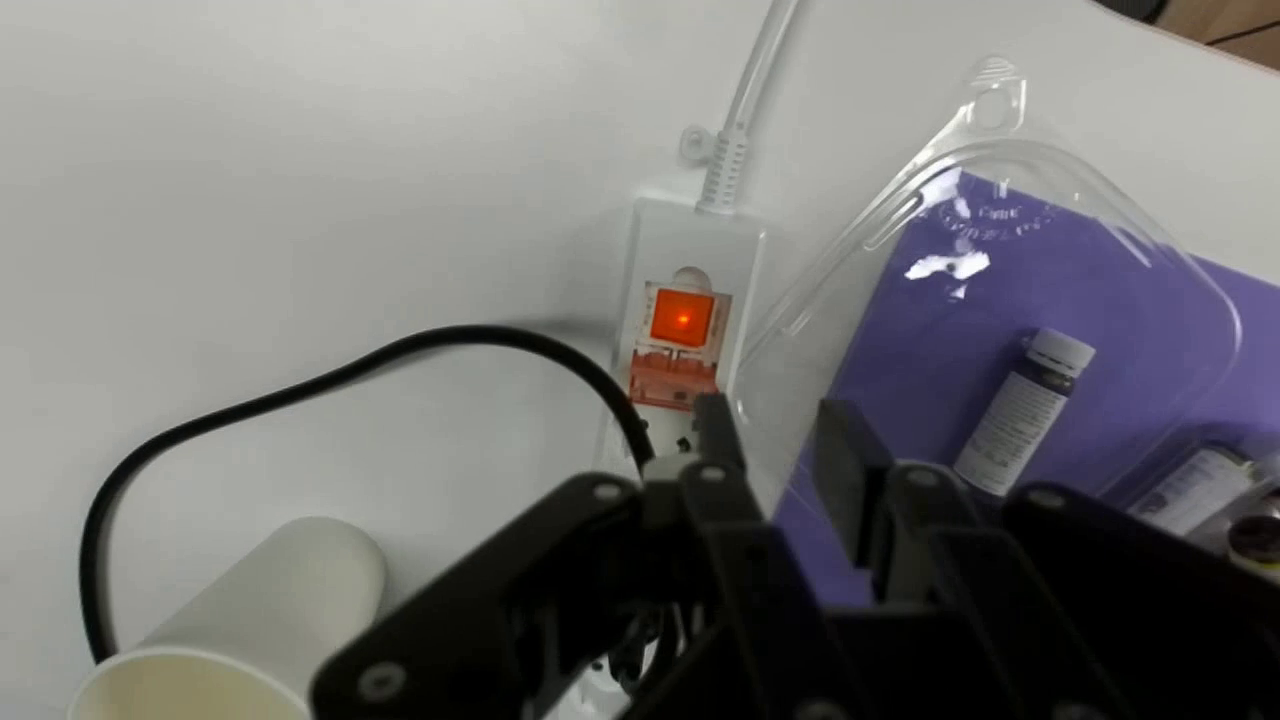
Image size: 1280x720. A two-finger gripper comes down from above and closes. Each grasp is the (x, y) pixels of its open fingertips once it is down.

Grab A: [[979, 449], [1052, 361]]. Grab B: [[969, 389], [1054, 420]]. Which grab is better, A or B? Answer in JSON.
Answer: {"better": "B", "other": "too_narrow"}

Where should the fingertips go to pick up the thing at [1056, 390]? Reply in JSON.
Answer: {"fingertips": [[959, 382], [1065, 423]]}

